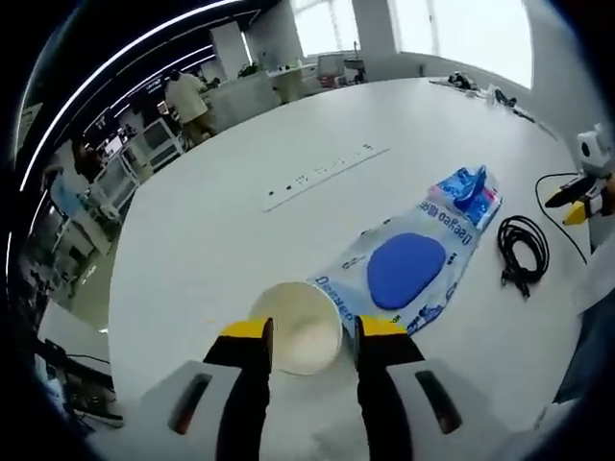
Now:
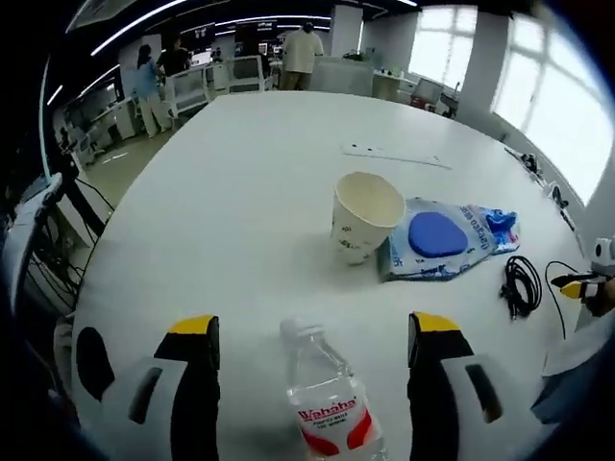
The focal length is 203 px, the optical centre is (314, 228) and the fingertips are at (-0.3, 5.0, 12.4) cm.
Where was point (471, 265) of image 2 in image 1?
[458, 280]
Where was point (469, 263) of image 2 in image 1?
[455, 280]
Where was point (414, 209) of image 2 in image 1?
[367, 250]
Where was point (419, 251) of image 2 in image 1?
[390, 307]
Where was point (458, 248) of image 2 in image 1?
[436, 266]
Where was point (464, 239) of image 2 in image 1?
[439, 249]
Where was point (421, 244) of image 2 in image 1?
[389, 298]
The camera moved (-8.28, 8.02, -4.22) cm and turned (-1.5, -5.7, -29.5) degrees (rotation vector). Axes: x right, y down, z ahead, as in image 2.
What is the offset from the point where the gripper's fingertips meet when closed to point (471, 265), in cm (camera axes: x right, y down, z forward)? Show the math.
In image 1: (458, 280)
Lens distortion: too large to triangulate
Depth: about 21.7 cm
Right of the camera: about 21.8 cm
Down from the camera: about 5.2 cm
Offset = (right, down, depth) - fingertips = (21.8, 5.2, 21.7) - (-0.3, 5.0, 12.4) = (22.1, 0.2, 9.3) cm
Between the fingers? no
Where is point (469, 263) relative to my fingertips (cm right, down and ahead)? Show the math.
In image 1: (455, 280)
Lens distortion: too large to triangulate
Depth: about 21.6 cm
Right of the camera: about 21.3 cm
Down from the camera: about 4.9 cm
Offset = (right, down, depth) - fingertips = (21.3, 4.9, 21.6) - (-0.3, 5.0, 12.4) = (21.6, -0.1, 9.2) cm
Between the fingers? no
